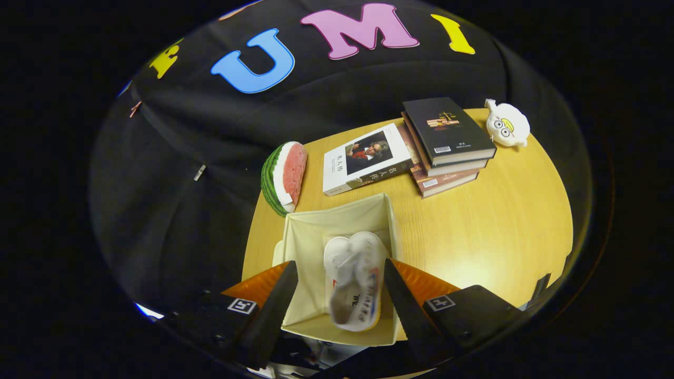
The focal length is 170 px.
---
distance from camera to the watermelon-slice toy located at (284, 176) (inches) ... 19.5
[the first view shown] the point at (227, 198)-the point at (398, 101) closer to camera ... point at (398, 101)
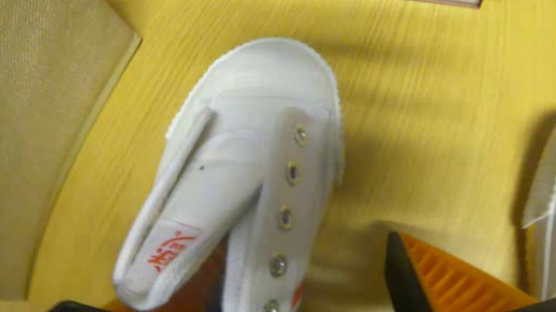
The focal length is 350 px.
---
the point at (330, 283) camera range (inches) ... 6.6
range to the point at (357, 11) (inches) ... 8.5
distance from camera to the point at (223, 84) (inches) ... 6.5
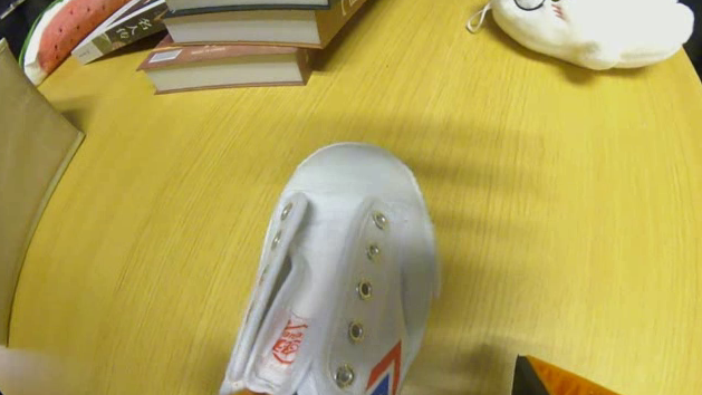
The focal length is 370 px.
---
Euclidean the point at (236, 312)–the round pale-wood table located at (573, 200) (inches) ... 9.0
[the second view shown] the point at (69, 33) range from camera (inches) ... 7.1
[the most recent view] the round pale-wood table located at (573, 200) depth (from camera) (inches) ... 8.1
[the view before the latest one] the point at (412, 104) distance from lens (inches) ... 7.4
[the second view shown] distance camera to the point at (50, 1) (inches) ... 6.1
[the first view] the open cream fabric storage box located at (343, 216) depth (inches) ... 12.2
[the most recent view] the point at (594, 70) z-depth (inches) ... 10.6
